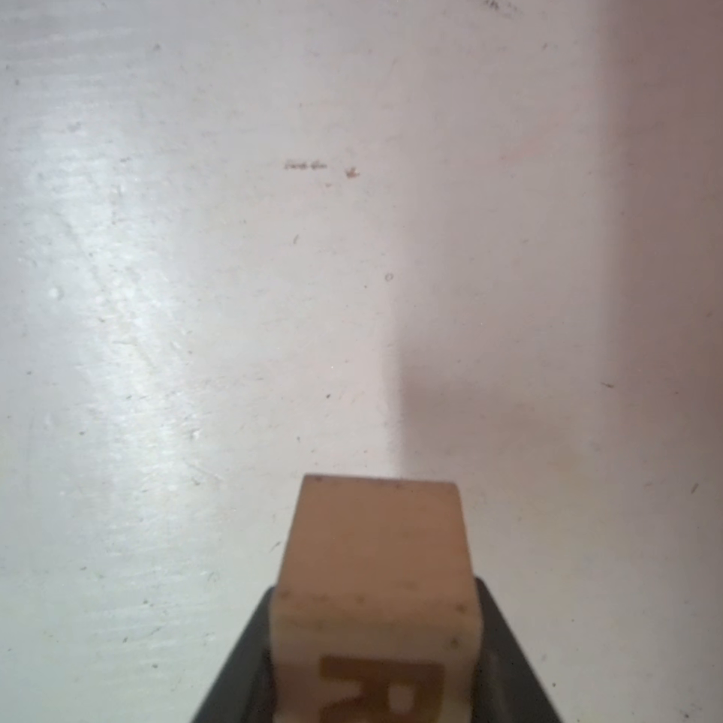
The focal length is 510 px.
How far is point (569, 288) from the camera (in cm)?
13.3
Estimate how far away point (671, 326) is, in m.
0.137
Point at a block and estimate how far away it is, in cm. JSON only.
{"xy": [375, 611], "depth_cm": 7.0}
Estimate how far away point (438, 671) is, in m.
0.071
